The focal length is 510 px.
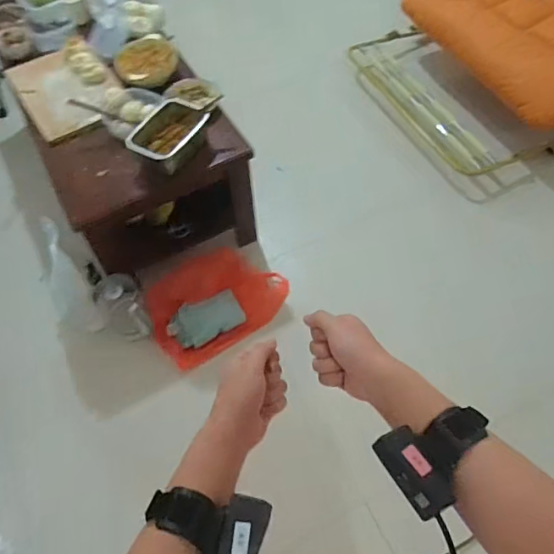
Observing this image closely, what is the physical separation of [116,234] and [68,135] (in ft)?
0.99

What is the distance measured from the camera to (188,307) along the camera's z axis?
1.56 m

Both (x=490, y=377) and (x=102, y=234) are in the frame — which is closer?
(x=102, y=234)

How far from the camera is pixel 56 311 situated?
1.67 meters

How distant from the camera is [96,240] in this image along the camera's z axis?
1451 mm

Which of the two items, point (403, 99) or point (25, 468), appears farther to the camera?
point (403, 99)

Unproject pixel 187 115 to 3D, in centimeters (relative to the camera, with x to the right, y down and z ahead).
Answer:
(-24.8, -44.7, 141.6)

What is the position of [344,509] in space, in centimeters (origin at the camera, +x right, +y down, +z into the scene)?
(16.5, 57.0, 125.3)

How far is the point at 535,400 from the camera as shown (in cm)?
175.7

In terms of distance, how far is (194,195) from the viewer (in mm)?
1517

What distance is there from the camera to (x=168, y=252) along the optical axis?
1.58 m

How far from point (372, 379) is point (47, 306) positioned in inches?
57.49

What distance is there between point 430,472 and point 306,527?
3.192 feet

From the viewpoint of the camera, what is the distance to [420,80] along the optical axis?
203.2 centimetres

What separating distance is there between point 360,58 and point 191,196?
1.01m

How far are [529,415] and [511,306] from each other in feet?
1.25

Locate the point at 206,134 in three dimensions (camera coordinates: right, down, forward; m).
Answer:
(-0.191, -0.385, 1.378)

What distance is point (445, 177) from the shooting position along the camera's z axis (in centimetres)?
189.1

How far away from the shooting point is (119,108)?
56.23 inches

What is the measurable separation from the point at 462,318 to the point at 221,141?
115.3 centimetres

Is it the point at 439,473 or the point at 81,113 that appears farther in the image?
the point at 81,113

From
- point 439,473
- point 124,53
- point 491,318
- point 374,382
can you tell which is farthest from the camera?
point 491,318

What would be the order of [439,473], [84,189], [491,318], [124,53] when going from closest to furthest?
[439,473]
[84,189]
[124,53]
[491,318]
